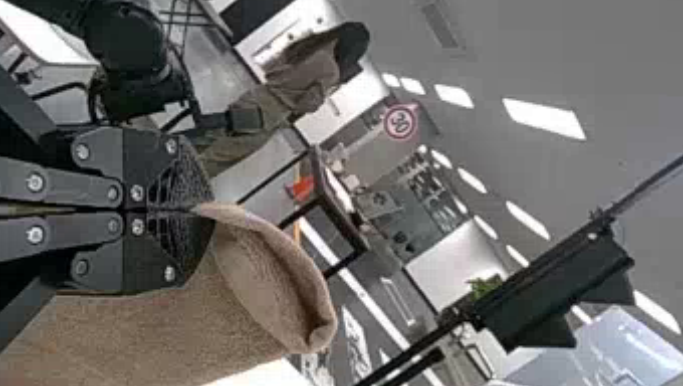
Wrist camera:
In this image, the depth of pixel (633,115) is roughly 3.2 m.
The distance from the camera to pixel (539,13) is 3.5 m.
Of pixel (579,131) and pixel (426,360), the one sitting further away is pixel (579,131).
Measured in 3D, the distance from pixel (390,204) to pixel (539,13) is 2.3 m.
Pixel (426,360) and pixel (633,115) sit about 2.5 m from each other.
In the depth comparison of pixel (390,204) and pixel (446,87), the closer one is pixel (390,204).
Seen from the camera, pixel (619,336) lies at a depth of 2.3 m.
